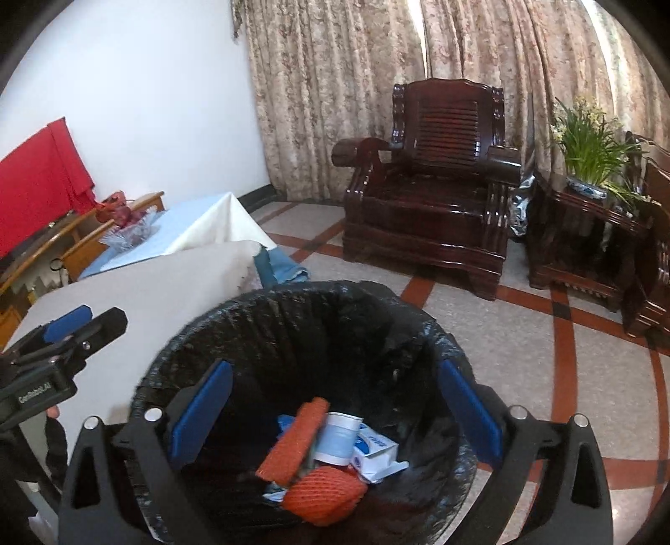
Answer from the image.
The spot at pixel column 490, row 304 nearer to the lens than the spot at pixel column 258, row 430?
No.
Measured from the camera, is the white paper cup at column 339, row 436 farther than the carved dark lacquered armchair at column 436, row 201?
No.
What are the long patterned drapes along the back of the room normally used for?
They are used to cover windows, blocking light and giving privacy.
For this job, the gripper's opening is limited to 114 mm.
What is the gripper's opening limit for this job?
114 mm
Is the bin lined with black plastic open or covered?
It is open at the top, so its contents can be seen.
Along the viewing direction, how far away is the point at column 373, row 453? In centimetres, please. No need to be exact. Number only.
29
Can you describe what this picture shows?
A gripper with blue pads is held over a black-lined bin containing some rubbish, in a room with dark wooden furniture, a potted plant and patterned curtains.
